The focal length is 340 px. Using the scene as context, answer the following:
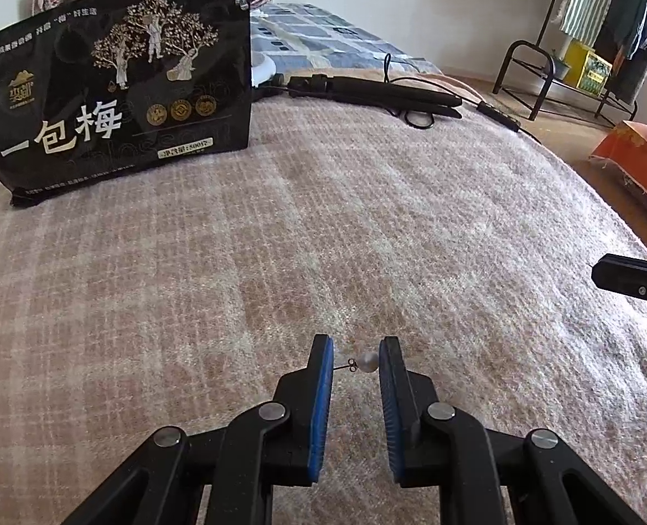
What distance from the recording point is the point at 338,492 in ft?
0.390

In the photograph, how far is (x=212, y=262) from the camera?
192 mm

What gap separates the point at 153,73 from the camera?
0.202 m

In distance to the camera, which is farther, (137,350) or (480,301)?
(480,301)

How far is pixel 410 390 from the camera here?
0.087 m

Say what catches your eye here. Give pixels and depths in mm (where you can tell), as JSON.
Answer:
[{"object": "black snack bag", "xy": [114, 88], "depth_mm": 194}, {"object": "checked blanket", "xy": [407, 221], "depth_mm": 232}, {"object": "small pearl earring", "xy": [368, 362]}]

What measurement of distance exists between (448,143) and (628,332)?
0.257 metres

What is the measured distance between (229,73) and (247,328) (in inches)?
7.41

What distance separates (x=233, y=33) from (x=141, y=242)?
165 mm

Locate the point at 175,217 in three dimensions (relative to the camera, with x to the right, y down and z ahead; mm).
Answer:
(-99, -29, 212)

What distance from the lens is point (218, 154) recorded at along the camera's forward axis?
0.267m

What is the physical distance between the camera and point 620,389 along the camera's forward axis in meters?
0.152

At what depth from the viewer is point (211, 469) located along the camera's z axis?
65 mm

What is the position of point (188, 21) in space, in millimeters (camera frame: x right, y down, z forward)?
(-103, -173, 189)

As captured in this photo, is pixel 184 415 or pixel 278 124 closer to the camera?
pixel 184 415

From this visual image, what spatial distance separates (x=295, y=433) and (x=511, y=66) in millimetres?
2277

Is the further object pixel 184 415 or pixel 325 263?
pixel 325 263

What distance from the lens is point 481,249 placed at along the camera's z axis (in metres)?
0.222
